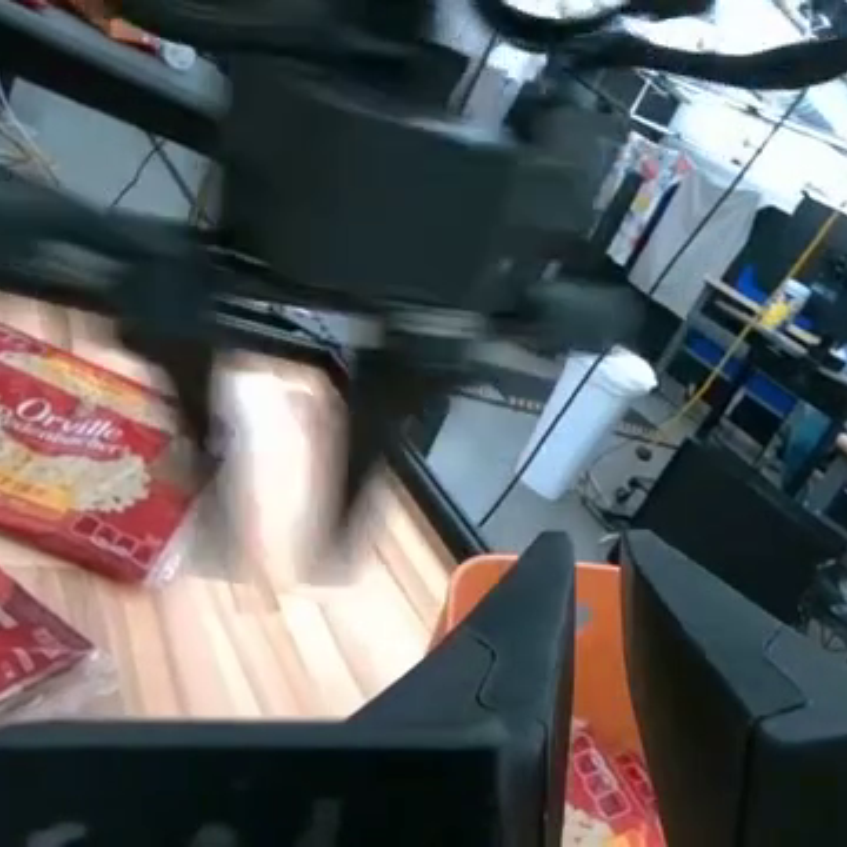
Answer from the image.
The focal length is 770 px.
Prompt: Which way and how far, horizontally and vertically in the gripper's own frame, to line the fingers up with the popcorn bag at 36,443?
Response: Move the gripper 29.0 cm to the left and 10.3 cm down.

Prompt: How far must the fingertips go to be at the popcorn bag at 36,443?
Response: 43.1 cm from the fingertips.

